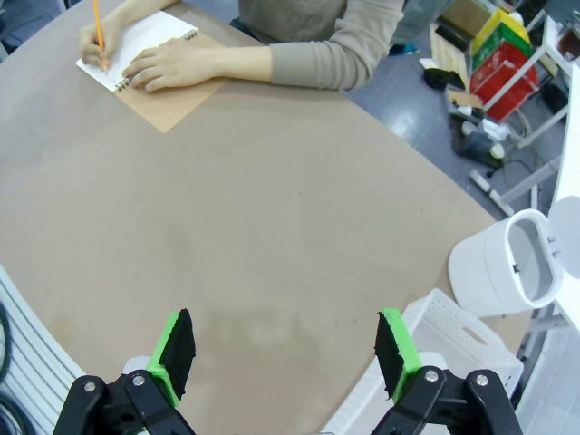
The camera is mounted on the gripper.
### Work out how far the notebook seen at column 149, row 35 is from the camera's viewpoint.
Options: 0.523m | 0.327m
0.523m

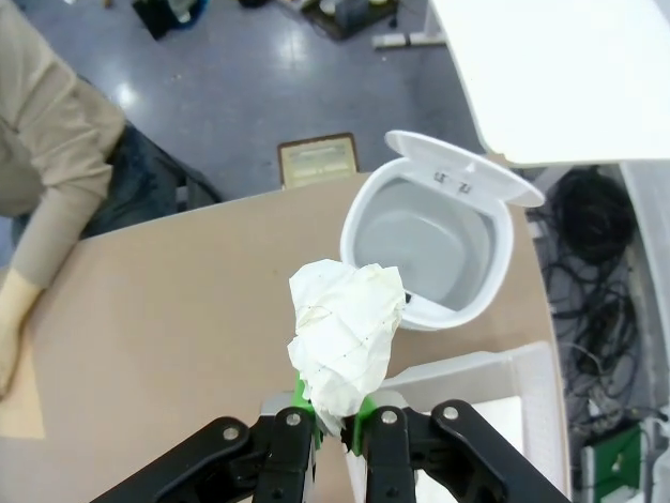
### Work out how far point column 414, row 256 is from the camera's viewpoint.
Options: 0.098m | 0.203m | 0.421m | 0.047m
0.421m

